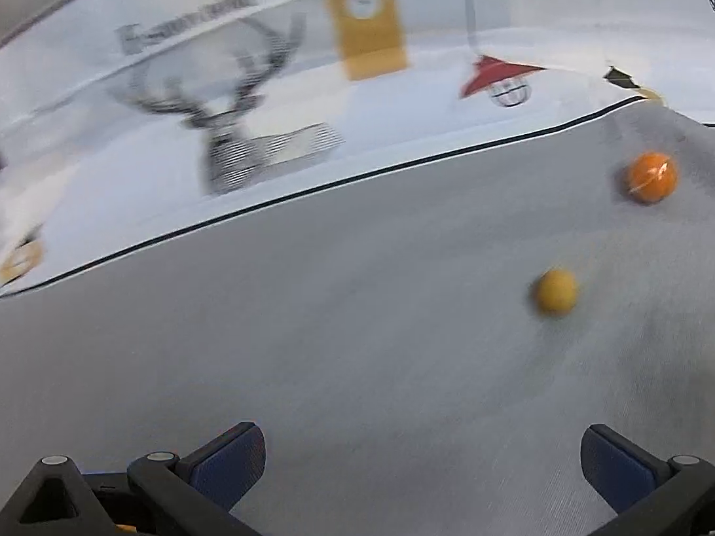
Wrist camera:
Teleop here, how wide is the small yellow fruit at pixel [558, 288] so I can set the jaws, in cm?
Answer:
About 2.6cm.
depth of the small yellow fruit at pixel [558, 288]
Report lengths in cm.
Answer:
Roughly 28.2cm from the viewpoint.
